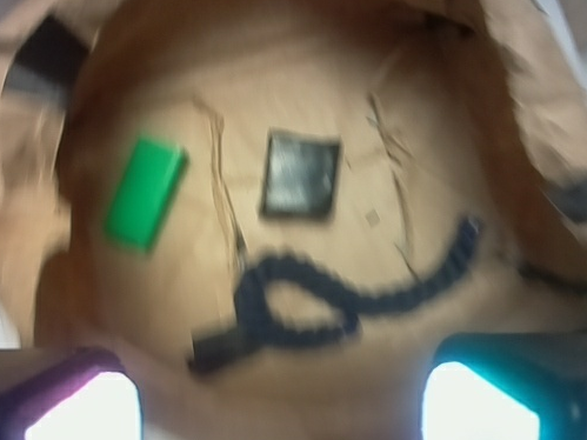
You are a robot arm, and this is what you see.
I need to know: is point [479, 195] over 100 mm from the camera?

Yes.

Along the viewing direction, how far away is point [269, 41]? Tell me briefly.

About 242 mm from the camera.

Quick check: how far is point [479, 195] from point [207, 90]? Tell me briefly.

Best guess: 179 mm.

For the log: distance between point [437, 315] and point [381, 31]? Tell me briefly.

About 177 mm apart.

